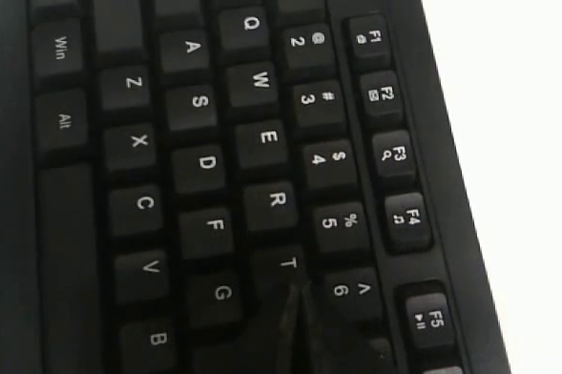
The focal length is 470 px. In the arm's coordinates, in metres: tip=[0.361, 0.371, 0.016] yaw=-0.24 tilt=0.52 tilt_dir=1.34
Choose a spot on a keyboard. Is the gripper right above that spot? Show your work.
Keyboard: at (210, 152)
Going straight down, the gripper lands at: (298, 337)
Offset right in the picture ≈ -0.027 m
Offset up in the picture ≈ 0.053 m
Picture right, in the arm's axes = (cos(yaw), sin(yaw)) = (cos(-0.24), sin(-0.24)) = (0.971, -0.238)
Picture up, in the arm's axes = (-sin(yaw), cos(yaw)) = (0.238, 0.971)
Move = offset right × picture right + offset up × picture up = -0.027 × (0.971, -0.238) + 0.053 × (0.238, 0.971) = (-0.014, 0.058) m
Target = tip + move = (0.361, 0.371) + (-0.014, 0.058) = (0.347, 0.429) m
Distance to move = √((-0.014)² + 0.058²) = 0.060 m
Lined up (within 0.02 m)? 0.060 ≥ 0.02, so no
